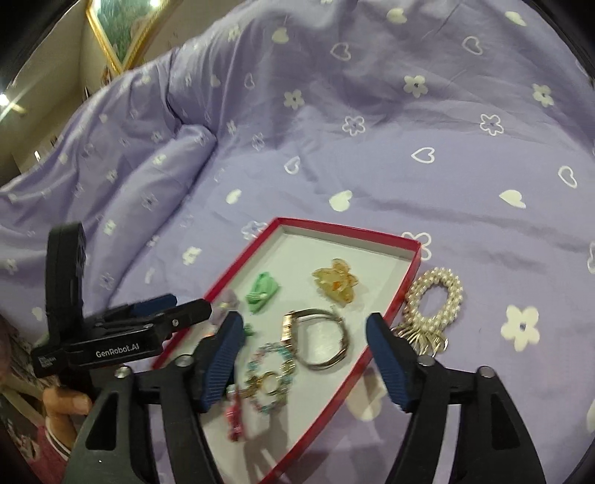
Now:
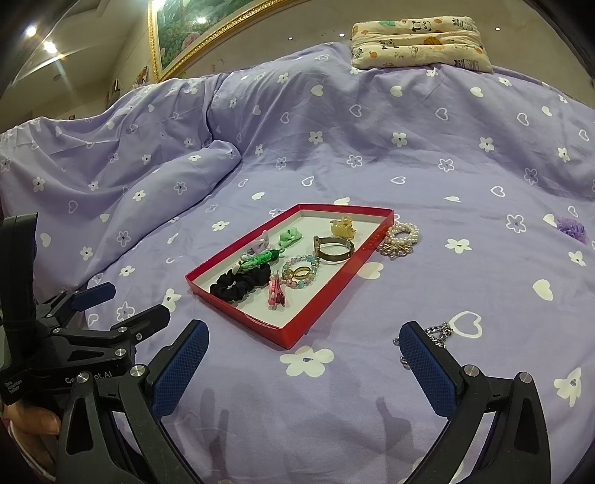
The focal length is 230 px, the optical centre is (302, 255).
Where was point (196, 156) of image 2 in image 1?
[161, 157]
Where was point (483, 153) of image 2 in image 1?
[541, 108]
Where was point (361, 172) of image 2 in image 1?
[366, 142]
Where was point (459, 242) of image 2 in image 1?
[523, 315]
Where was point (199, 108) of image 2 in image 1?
[157, 96]
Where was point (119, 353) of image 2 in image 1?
on the gripper
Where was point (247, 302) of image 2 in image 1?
[211, 419]
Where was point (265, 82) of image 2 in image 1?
[215, 46]
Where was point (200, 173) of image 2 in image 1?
[169, 177]
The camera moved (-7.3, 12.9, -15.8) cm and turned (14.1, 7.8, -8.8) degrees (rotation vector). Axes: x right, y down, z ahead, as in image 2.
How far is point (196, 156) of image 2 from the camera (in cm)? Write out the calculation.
Match in image 1: (161, 157)
Lens distortion: too large to triangulate
Depth by eye ≈ 70.5 cm
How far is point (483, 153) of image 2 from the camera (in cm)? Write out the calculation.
Match in image 1: (541, 108)
Lens distortion: too large to triangulate
Depth by eye ≈ 39.8 cm
